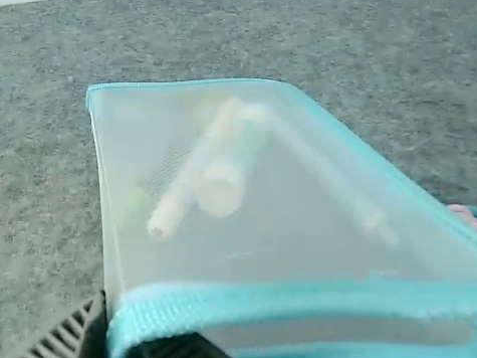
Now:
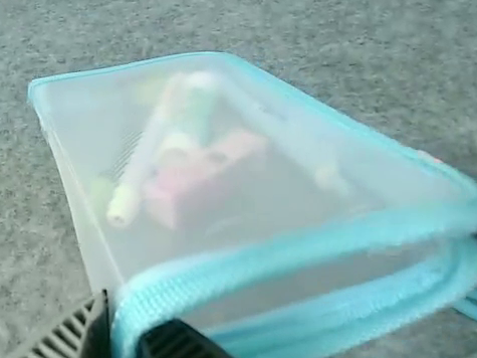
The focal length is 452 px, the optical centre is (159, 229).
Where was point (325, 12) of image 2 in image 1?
[431, 48]
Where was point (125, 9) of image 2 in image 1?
[224, 20]
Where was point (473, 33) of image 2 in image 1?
out of view
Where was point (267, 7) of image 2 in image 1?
[371, 35]
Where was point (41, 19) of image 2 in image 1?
[141, 20]
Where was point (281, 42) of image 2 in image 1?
[383, 72]
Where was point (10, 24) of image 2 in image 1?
[111, 21]
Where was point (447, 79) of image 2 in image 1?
out of view
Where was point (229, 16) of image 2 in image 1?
[330, 39]
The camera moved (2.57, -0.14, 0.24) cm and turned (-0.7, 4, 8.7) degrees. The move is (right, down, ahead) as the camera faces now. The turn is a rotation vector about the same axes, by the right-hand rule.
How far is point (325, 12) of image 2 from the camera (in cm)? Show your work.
In image 1: (431, 48)
Lens distortion: small
With the camera's turn undone = (431, 48) rotated by (0.7, -4, -8.7) degrees = (362, 13)
Parallax in x = 362 - 325 = 37 px
Pixels from centre = 362 - 159 = 203 px
Depth = (focal length * move right - pixels from centre * move ahead) / parallax = (452 * 2.57 - 203 * 0.24) / 37 = (1161.64 - 48.72) / 37 = 1112.92 / 37 = 30.1 cm
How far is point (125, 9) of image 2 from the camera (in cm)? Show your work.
In image 1: (224, 20)
Lens distortion: small
With the camera's turn undone = (224, 20) rotated by (0.7, -4, -8.7) degrees = (160, 9)
Parallax in x = 160 - 125 = 35 px
Pixels from centre = 160 - 159 = 1 px
Depth = (focal length * move right - pixels from centre * move ahead) / parallax = (452 * 2.57 - 1 * 0.24) / 35 = (1161.64 - 0.24) / 35 = 1161.4 / 35 = 33.2 cm
